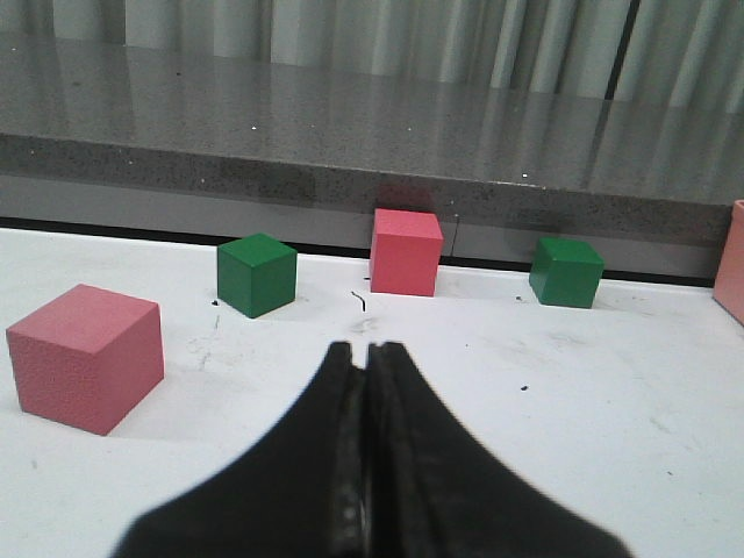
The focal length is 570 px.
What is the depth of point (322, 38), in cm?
110.4
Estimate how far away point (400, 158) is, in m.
0.591
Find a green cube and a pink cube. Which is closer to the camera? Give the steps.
Green cube: pixel (257, 266), depth ~ 44.6 cm
Pink cube: pixel (86, 353), depth ~ 31.3 cm
Comparison: 31.3 < 44.6
Closer: pink cube
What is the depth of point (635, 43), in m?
1.115
